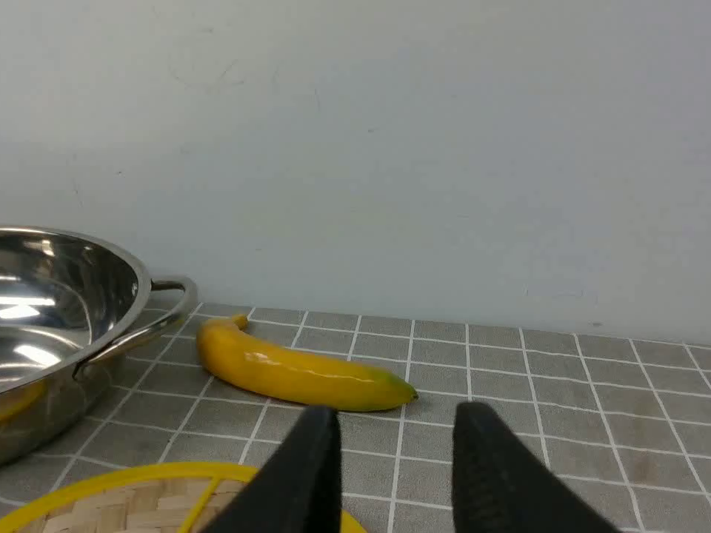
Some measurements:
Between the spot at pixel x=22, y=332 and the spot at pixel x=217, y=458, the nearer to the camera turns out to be the spot at pixel x=217, y=458.
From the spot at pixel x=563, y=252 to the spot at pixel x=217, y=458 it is 33.9 cm.
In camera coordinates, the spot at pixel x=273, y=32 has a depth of 52.3 cm.
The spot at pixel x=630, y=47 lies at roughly 50.6 cm from the camera.
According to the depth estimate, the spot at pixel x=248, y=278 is 61.3 cm from the camera.
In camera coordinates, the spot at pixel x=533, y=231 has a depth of 57.5 cm.
